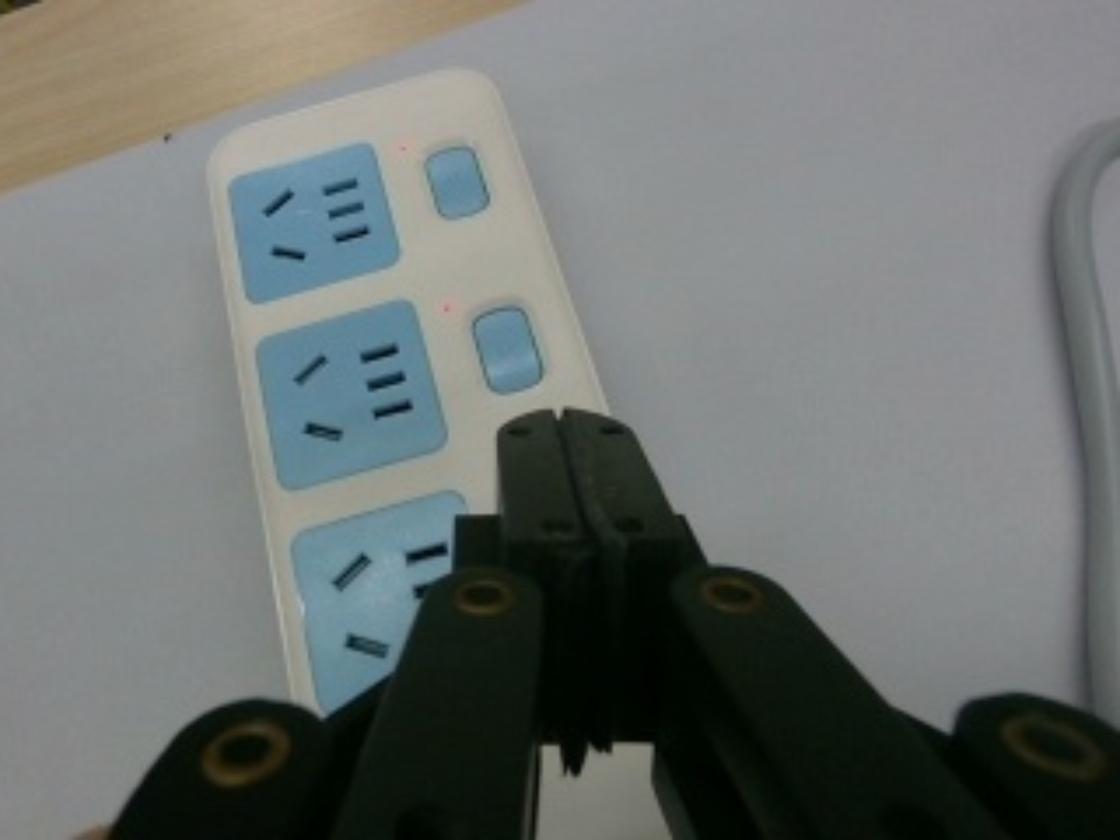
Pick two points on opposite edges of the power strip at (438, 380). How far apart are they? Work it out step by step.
Physical size ≈ 6.9 cm
Edges: (247, 414), (588, 355)
Size in the image = sqrt((588 - 247)^2 + (414 - 355)^2) = 346 px
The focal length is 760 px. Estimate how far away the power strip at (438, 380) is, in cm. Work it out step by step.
Distance from the camera = focal length * physical size / size in the image = 760 * 6.9 / 346 = 15.2 cm
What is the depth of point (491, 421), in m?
0.147
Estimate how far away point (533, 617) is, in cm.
6.8
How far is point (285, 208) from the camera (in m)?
0.167
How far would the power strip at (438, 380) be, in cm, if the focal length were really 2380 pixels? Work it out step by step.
Distance from the camera = focal length * physical size / size in the image = 2380 * 6.9 / 346 = 47.5 cm
